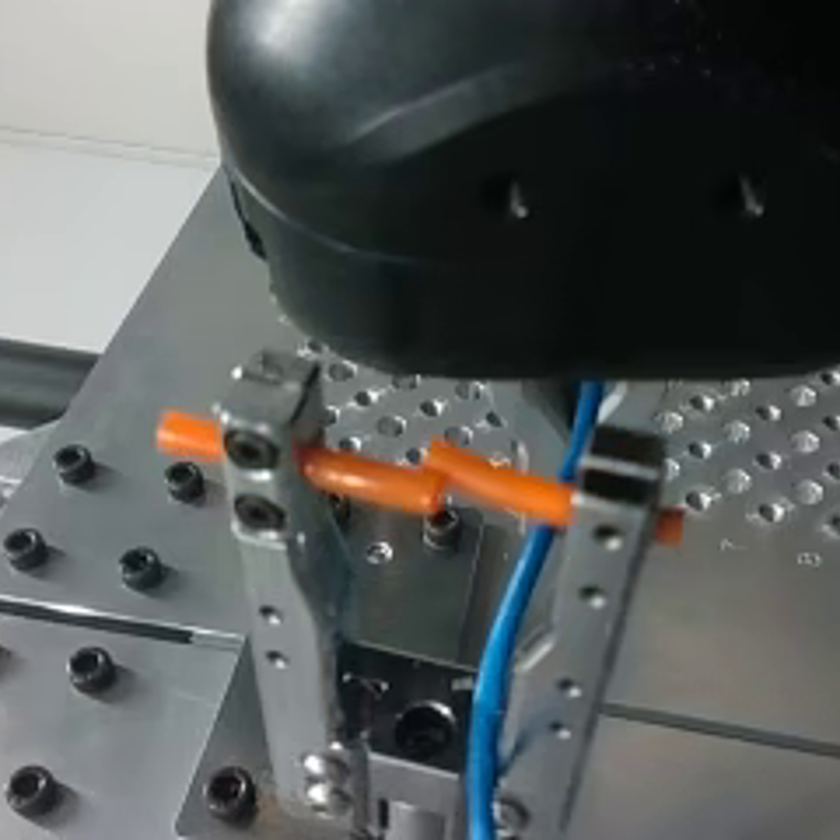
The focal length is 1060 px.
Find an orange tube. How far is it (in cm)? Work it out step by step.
Location: (376, 481)
Edges: (306, 467), (443, 497)
Apparent size = √((443 - 306)² + (497 - 467)²) = 140 px
Actual size ≈ 1.1 cm
Depth = focal length · actual size / apparent size = 1060 · 1.1 / 140 = 8.3 cm
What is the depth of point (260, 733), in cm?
23.9
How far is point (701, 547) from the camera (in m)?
0.288
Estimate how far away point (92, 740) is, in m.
0.241
